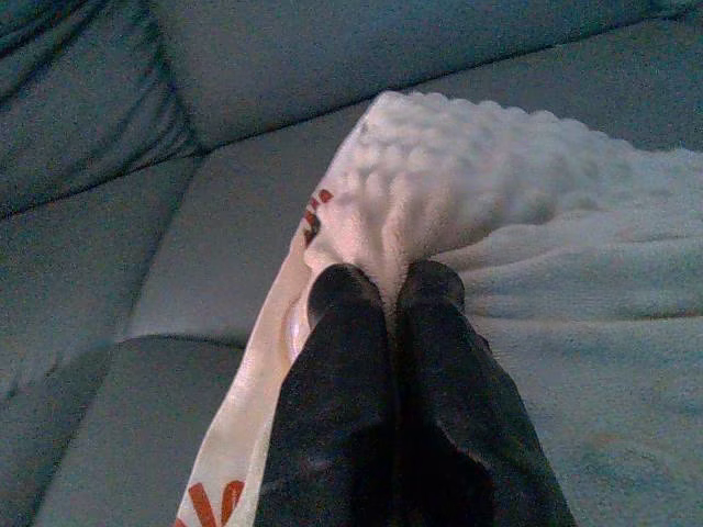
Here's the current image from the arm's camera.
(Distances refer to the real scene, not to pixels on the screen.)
distance from the point at 445,250 to the point at 400,188 is roughly 2.2 cm
In this image, the depth of the point at 386,258 is roughly 9.9 cm.
The point at 400,188 lies at roughly 12.1 cm from the camera.
The distance between the camera and the point at 517,37 comes out to 43.4 cm.
